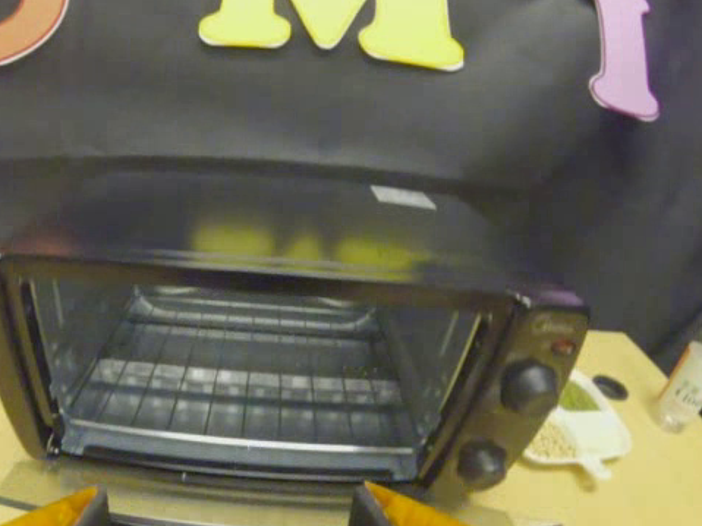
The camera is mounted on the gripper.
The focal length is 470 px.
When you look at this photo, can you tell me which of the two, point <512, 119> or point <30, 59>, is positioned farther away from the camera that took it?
point <512, 119>
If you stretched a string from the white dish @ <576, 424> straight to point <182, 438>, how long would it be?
375 mm
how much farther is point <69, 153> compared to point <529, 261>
226 mm
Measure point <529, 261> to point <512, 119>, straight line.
442 mm
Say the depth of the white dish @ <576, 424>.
413 mm
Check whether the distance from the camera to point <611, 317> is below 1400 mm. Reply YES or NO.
YES
